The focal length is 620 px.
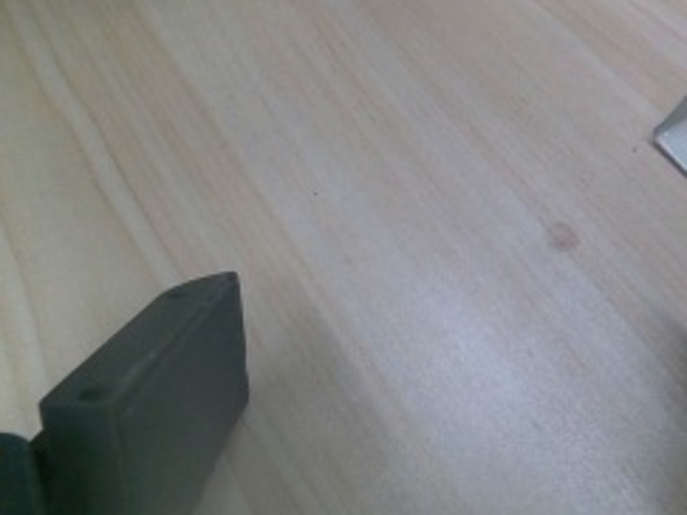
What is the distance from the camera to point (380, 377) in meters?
0.105

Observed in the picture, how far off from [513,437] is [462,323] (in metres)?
0.022

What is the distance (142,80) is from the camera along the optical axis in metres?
0.149

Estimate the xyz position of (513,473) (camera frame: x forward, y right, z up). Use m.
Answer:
(0.093, 0.027, -0.034)

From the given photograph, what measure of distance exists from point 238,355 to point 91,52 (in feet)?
0.332

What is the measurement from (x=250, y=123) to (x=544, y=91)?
0.065 metres

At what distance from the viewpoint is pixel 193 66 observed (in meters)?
0.150

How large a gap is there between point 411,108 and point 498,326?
5.5 centimetres

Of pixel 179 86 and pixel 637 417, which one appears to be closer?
pixel 637 417

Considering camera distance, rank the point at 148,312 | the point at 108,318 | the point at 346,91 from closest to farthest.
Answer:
the point at 148,312
the point at 108,318
the point at 346,91

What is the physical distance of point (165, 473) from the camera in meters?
0.070

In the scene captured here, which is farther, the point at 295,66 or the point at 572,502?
the point at 295,66

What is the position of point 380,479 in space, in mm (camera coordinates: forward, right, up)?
(96, 6, -35)

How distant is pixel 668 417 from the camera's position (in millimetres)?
94

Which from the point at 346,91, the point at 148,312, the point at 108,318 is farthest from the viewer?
the point at 346,91

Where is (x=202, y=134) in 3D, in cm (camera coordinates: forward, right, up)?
(13.8, -3.0, 2.6)

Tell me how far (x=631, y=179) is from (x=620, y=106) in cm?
2.0

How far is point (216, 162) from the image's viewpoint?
0.438 feet

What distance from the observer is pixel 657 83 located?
0.427 feet

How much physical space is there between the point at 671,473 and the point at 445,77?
93mm

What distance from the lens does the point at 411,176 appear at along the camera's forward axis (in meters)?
0.125

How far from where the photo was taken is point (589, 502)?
9.0cm

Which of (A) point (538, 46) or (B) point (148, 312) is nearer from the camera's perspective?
(B) point (148, 312)
